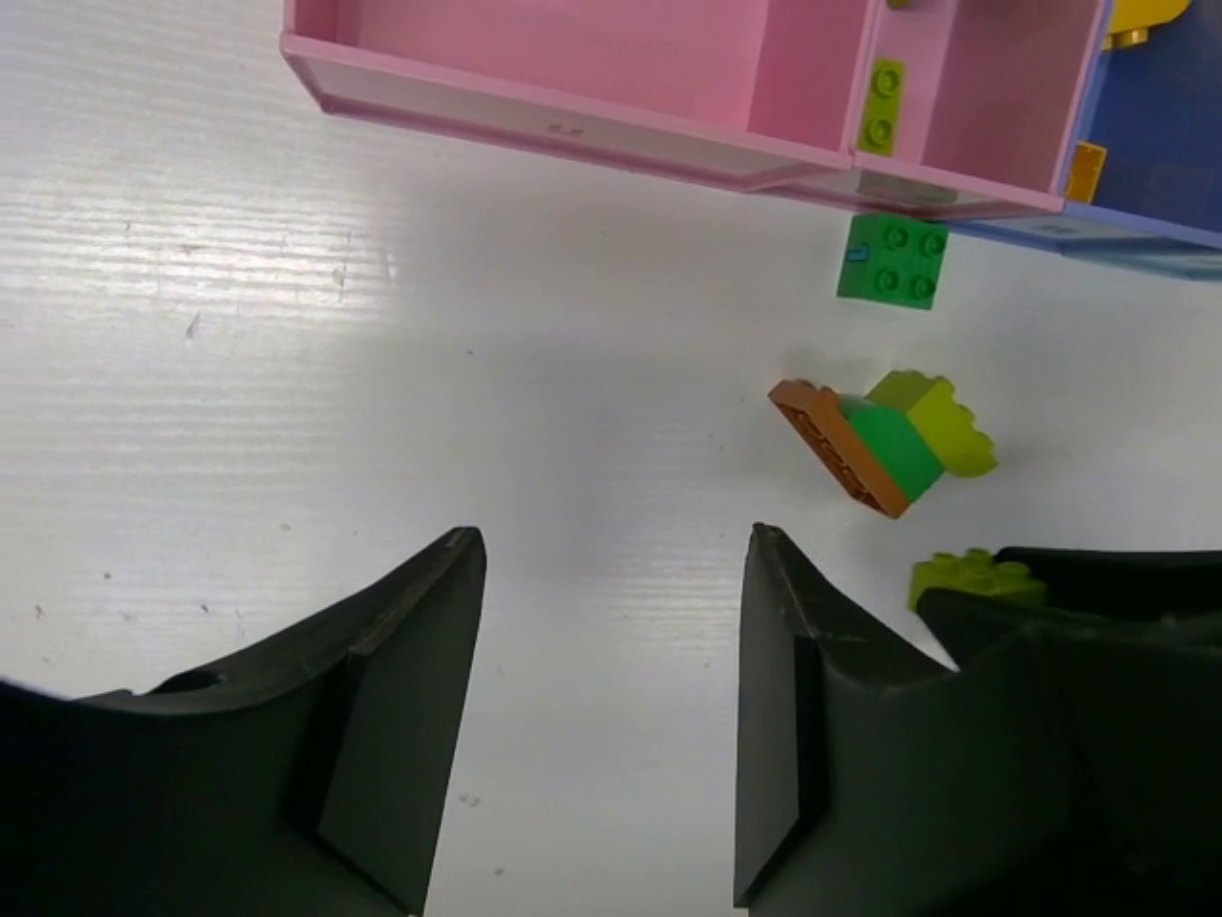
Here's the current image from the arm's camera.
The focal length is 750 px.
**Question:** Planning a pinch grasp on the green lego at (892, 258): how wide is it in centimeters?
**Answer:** 3.6

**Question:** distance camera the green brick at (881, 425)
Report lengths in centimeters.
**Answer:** 28.2

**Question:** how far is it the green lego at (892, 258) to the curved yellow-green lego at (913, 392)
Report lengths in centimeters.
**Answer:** 5.2

